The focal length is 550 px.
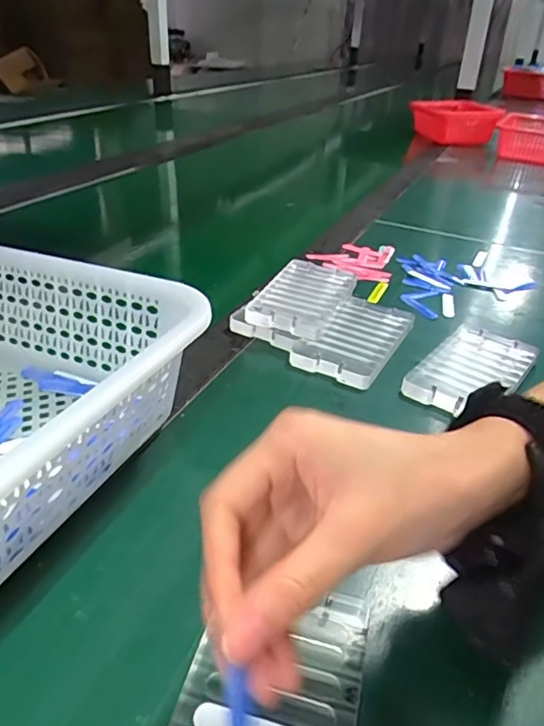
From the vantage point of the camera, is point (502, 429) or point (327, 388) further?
point (327, 388)

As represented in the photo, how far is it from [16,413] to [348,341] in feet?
0.83

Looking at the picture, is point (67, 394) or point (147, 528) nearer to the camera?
point (147, 528)

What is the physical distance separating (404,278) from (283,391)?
0.23 m

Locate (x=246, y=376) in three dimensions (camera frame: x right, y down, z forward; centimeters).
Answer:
(-2.0, 1.1, 42.2)

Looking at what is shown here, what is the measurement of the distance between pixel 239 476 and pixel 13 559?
136mm

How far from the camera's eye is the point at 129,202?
1.86m

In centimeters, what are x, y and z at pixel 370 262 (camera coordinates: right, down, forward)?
(10.9, -11.1, 60.2)

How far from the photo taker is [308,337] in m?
0.44

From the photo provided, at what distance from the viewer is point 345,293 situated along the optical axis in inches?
19.19

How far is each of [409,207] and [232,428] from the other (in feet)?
1.78

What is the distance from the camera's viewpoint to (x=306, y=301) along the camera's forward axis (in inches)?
18.64

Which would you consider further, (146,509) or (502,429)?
(146,509)

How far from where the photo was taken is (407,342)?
461 millimetres

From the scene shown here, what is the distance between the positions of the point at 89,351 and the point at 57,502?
0.502ft

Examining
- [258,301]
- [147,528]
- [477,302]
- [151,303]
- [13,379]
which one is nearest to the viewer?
[147,528]

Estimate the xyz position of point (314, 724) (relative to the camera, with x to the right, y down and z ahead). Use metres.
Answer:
(0.016, 0.136, 0.207)

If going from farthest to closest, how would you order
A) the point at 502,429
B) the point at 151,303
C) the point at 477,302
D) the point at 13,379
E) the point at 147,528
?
1. the point at 477,302
2. the point at 13,379
3. the point at 151,303
4. the point at 147,528
5. the point at 502,429

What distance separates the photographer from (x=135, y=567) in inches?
10.71

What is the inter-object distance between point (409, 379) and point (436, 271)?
0.21 meters

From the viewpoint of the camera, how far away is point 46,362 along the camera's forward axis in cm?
41.1

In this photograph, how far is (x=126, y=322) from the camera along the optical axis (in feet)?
1.23

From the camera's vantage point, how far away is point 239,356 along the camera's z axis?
0.44 metres
